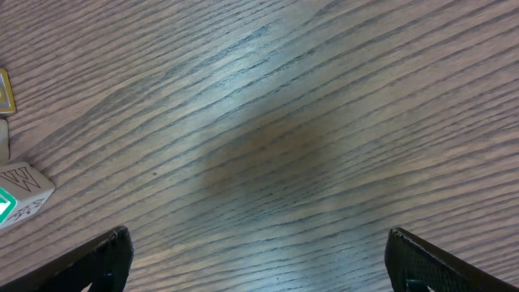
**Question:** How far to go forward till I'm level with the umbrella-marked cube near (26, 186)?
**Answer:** 0.077 metres

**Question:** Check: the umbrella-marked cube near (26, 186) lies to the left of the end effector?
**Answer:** Yes

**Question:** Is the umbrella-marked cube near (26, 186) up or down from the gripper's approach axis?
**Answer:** Down

